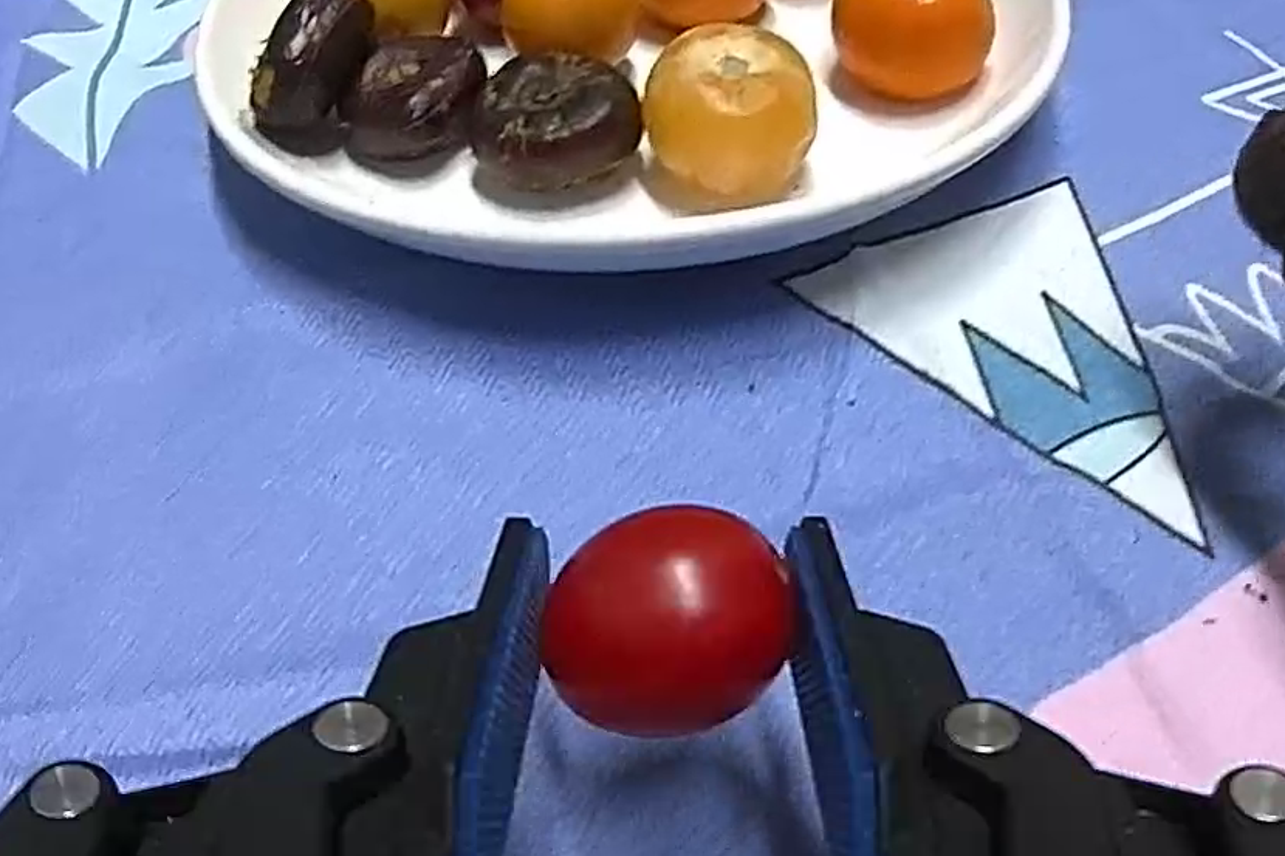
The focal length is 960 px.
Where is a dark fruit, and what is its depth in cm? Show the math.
Pixel: (559, 116)
Edge pixels: (474, 121), (641, 121)
Span in pixels = 641 − 474 = 167 px
Actual span ≈ 4.0 cm
Depth = focal length × actual span ÷ span in pixels = 960 × 4.0 ÷ 167 = 23.0 cm
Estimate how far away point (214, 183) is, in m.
0.26
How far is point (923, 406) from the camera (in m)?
0.19
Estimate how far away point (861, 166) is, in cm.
23.5
